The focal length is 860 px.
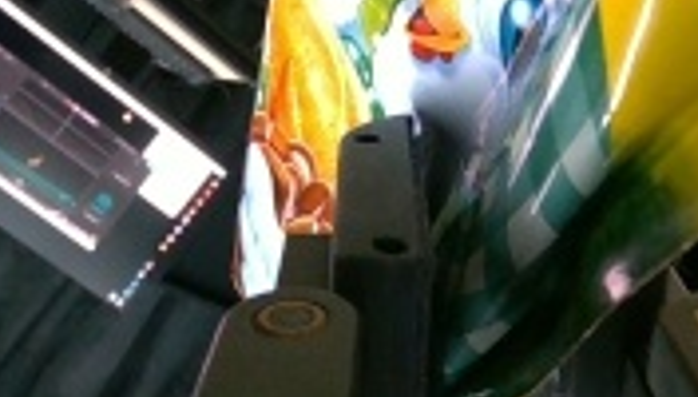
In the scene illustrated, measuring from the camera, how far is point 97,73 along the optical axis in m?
1.815

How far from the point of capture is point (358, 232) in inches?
3.49

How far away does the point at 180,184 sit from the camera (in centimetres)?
187.1

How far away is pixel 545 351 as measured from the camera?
0.272 ft

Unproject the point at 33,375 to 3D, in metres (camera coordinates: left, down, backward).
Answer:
(0.882, 0.497, -2.484)

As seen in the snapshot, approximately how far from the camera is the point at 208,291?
2.005m

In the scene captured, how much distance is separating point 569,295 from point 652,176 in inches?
0.58

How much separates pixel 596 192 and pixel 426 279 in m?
0.020

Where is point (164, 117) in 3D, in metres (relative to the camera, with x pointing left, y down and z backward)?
(0.384, -0.172, -1.847)

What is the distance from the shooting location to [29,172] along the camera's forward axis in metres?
1.841

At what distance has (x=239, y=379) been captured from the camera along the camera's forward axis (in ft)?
0.234

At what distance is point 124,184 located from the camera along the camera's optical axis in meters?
1.860

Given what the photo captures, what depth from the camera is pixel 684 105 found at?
6.9 centimetres

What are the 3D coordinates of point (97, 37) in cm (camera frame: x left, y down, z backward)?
(55.2, -35.5, -194.0)
